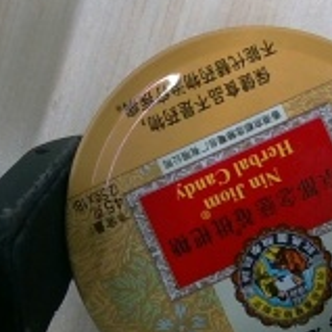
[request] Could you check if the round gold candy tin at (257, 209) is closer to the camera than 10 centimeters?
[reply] yes
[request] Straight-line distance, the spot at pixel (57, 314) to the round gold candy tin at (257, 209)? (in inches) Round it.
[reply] I get 2 inches.
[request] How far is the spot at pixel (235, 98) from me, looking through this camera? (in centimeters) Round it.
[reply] The depth is 8 centimeters.
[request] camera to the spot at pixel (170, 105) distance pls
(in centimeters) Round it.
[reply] Depth: 7 centimeters.
